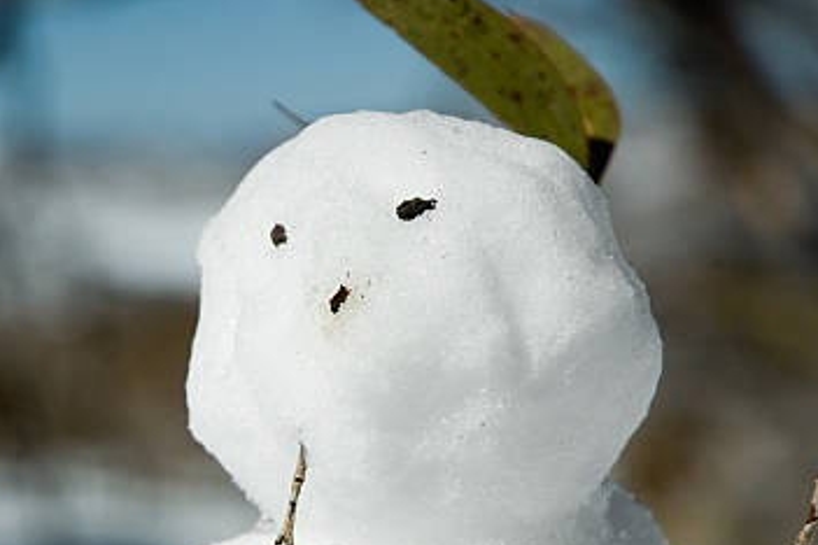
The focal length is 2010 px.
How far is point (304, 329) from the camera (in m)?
0.44
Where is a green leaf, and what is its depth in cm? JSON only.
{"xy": [492, 57], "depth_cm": 52.0}
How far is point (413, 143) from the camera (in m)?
0.46
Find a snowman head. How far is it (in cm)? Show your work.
Location: (418, 331)
Edges: (203, 294), (656, 373)
Apparent span = √((656 - 203)² + (373 - 294)²) = 460 px
Physical span ≈ 10.3 cm
Distance from the camera = focal length · physical span / apparent span = 2010 · 10.3 / 460 = 45.0 cm
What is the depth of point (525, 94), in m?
0.52
